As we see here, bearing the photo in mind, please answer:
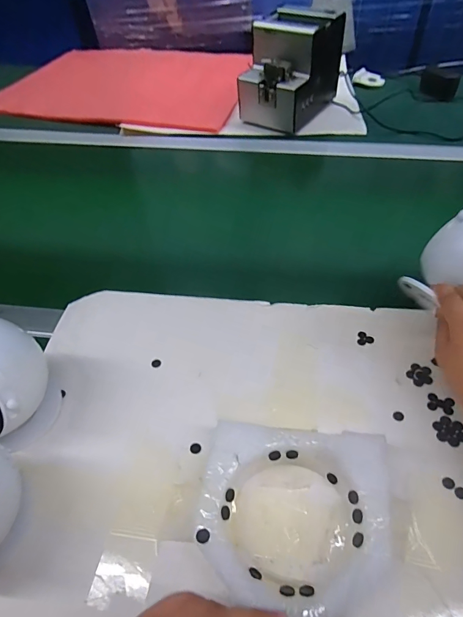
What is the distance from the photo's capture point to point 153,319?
44.9 cm

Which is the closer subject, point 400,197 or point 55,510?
point 55,510

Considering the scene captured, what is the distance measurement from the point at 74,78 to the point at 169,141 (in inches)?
14.45

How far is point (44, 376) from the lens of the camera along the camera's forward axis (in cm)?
34.9

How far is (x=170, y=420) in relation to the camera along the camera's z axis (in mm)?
362

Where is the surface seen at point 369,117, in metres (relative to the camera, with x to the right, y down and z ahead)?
(0.272, -0.371, 0.743)

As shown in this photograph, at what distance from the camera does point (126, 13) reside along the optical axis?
100.7 centimetres

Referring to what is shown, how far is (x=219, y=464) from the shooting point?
0.961 ft

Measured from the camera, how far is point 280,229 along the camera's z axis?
1.297 meters

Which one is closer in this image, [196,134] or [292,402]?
[292,402]

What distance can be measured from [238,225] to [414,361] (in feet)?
3.311

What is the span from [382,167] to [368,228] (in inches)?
7.04

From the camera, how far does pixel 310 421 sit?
34.7cm

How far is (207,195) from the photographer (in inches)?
50.24

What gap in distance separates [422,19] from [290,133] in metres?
0.531

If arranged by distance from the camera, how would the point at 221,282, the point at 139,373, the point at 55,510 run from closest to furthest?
the point at 55,510 < the point at 139,373 < the point at 221,282

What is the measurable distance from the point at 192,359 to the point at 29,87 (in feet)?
2.872

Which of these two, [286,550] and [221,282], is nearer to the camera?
[286,550]

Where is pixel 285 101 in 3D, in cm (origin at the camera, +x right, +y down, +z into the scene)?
(10.1, -37.2, 70.2)

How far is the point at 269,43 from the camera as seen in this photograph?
27.96 inches

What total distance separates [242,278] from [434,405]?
42.26 inches

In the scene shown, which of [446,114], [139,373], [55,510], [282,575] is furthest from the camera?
[446,114]

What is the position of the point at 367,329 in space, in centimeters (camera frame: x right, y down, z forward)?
(15.8, 2.5, 41.7)
